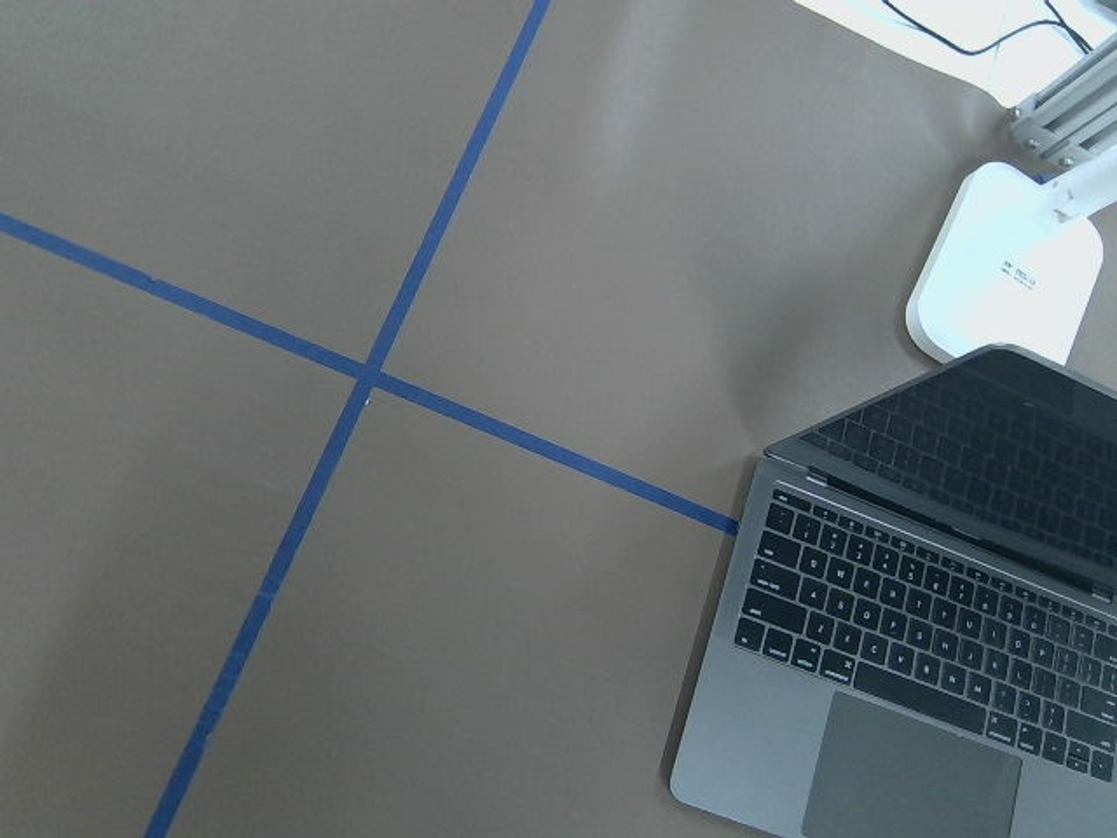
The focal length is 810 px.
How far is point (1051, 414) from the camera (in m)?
0.357
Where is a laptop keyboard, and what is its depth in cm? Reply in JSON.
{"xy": [859, 606], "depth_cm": 51.0}
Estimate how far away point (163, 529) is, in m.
0.443
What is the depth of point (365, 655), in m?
0.451
